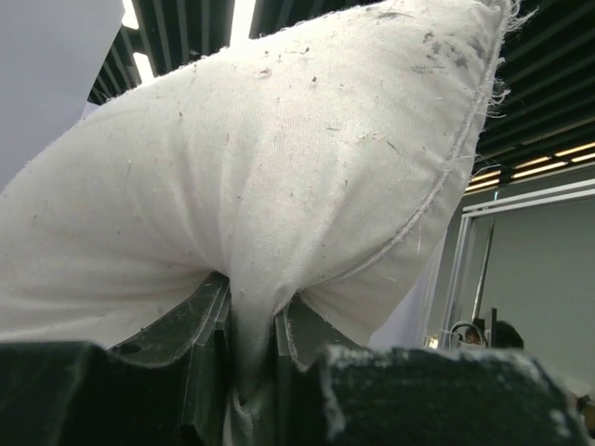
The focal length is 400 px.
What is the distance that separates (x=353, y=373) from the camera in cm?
3.2

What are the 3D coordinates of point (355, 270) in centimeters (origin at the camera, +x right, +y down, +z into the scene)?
(1.8, 1.5, 12.7)

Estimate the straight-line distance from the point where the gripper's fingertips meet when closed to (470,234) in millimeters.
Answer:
1029

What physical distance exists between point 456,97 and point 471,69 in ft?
0.04

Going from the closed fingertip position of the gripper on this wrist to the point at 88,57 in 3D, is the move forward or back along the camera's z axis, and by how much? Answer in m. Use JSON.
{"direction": "forward", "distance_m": 0.793}

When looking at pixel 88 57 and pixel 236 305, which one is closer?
pixel 236 305

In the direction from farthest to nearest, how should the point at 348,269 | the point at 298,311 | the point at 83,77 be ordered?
the point at 83,77 → the point at 348,269 → the point at 298,311

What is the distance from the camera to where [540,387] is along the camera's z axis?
0.03 m

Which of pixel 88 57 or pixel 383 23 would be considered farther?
pixel 88 57

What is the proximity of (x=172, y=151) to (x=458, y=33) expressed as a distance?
0.318 feet

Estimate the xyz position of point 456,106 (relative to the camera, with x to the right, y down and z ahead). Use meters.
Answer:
(0.050, -0.037, 0.131)

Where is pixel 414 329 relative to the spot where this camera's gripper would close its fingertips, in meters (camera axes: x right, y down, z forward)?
(0.307, 0.250, 0.885)

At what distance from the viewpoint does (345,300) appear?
13.4 cm

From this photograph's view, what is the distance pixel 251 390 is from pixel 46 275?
0.278ft

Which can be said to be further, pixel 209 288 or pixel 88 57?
pixel 88 57

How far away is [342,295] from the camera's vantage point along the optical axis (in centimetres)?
13.2

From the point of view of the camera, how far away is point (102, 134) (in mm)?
132

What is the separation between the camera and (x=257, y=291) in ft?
0.35

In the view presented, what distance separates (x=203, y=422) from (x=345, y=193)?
6.8cm

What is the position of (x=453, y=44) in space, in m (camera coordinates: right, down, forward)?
(0.048, -0.056, 0.129)

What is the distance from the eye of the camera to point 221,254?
121mm

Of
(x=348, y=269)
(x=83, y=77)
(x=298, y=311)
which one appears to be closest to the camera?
(x=298, y=311)

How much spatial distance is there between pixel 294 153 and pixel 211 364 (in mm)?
61

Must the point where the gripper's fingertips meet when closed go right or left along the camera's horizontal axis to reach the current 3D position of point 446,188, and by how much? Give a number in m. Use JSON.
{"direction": "right", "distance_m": 0.064}

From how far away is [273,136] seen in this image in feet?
0.37

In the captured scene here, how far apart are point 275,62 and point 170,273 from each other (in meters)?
0.08

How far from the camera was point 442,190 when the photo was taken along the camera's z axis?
0.13 meters
